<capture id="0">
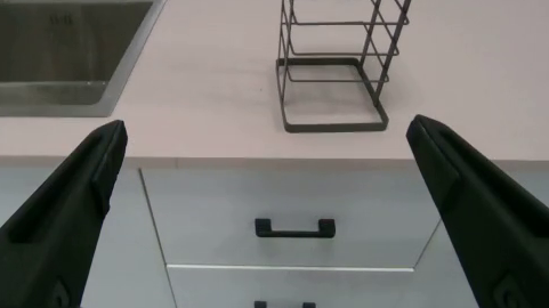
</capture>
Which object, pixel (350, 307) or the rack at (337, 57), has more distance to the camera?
Pixel (350, 307)
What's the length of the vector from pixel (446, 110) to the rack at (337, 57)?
6.7in
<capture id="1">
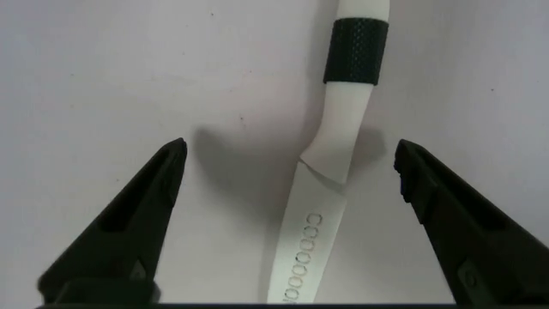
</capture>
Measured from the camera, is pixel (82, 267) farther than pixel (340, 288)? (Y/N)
N
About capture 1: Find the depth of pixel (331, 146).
5.0in
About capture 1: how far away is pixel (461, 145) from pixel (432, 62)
1.7in
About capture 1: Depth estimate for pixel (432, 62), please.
4.9in
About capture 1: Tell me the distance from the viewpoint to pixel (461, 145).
5.3in
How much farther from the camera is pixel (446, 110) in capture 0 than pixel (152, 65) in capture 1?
13.1in
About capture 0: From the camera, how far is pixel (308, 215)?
18.7in
